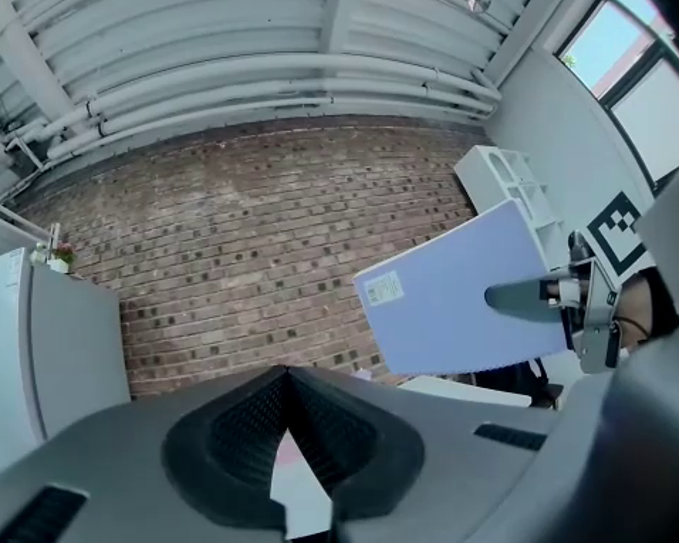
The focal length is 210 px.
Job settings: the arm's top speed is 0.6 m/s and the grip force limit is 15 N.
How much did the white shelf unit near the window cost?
Can't tell from the photo.
At what distance from the camera does the small white sticker located at [385, 287] appear (inches)? Digits only.
13.1
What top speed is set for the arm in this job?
The arm's top speed is set to 0.6 m/s.
closer to camera: the surface at [452, 320] or the surface at [443, 122]?
surface at [452, 320]
How far is it from the small white sticker located at [385, 287] over to the surface at [443, 122] (inches)? Digits only.
92.2
Now find how far the surface at [442, 299] is from the surface at [178, 270]. (in inches) Digits only.
42.5
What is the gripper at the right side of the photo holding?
It is holding a flat, bluish-purple notebook.
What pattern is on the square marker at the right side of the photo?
It has a black and white pattern of blocky squares inside a thick black border.
